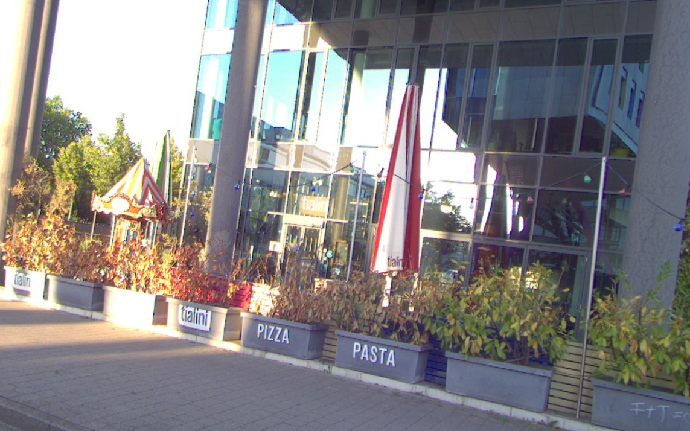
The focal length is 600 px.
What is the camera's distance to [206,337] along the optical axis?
301 inches

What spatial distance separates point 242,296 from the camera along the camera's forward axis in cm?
815

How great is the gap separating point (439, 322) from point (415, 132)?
479 cm

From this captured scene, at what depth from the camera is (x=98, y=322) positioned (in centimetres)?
829

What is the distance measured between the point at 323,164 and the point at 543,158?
578 centimetres

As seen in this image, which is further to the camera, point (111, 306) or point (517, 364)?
point (111, 306)

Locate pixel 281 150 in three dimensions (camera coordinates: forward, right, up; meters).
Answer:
(17.75, -1.92, 1.87)

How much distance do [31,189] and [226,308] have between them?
20.0 feet

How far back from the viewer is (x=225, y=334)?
755 cm

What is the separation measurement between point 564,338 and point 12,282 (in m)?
8.29

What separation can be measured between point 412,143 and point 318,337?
4.79 metres

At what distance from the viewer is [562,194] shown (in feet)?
48.7

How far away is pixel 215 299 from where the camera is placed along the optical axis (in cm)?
798

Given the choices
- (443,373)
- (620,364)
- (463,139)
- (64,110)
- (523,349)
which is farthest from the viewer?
(64,110)

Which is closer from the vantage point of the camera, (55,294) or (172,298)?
(172,298)

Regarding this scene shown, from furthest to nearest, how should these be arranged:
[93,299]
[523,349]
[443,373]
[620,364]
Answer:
[93,299] > [443,373] > [523,349] > [620,364]

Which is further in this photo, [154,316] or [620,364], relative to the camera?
[154,316]

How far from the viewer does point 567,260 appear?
14.3 m

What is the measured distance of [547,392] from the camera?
5979 mm

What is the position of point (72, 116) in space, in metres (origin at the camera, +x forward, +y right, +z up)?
(74.93, -35.48, 12.48)

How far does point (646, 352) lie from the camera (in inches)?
223

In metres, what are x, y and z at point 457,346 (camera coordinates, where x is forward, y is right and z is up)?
(6.94, 1.27, -1.45)

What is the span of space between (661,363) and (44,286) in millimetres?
8367
